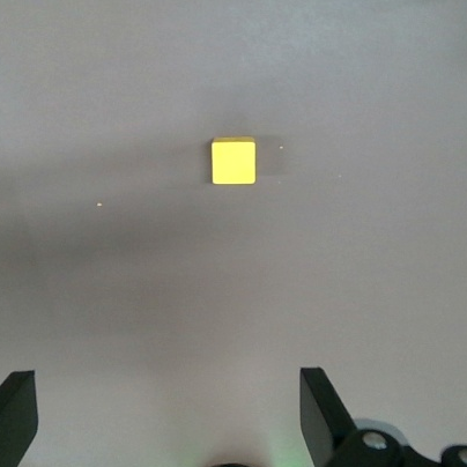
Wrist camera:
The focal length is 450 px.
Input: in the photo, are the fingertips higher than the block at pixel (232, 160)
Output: no
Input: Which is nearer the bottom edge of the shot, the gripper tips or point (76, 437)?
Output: point (76, 437)
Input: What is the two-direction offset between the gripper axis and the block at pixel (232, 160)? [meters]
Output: right by 0.054m, up by 0.081m
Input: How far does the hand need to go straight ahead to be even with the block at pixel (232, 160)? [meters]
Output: 0.366m
